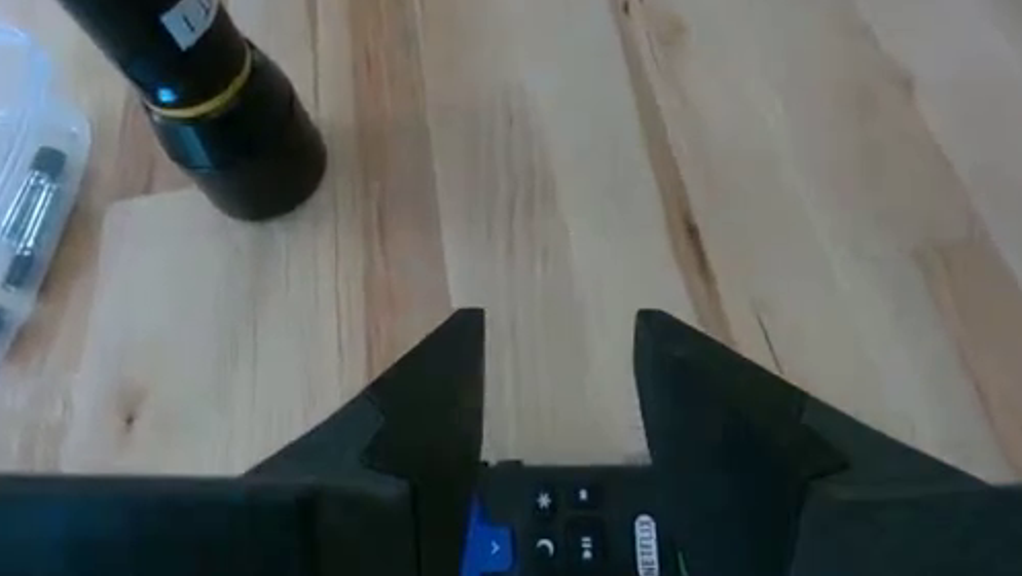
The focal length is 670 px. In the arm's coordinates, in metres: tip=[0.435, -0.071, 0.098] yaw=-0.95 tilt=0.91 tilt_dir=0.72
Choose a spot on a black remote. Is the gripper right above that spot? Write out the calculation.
Black remote: pixel (566, 533)
Spot straight below the gripper: (574, 458)
Gap right in the image ≈ -0.003 m
Gap up in the image ≈ -0.021 m
Image right, in the arm's axes = (cos(yaw), sin(yaw)) = (cos(-0.95), sin(-0.95)) = (0.582, -0.813)
Image up, in the arm's axes = (-sin(yaw), cos(yaw)) = (0.813, 0.582)
Move = gap right · image right + gap up · image up = -0.003 · (0.582, -0.813) + (-0.021) · (0.813, 0.582) = (-0.019, -0.010) m
Goal = tip + move = (0.435, -0.071) + (-0.019, -0.010) = (0.416, -0.081) m
Distance to move = √((-0.019)² + (-0.010)²) = 0.021 m
Lined up (within 0.02 m)? 0.021 ≥ 0.02, so no
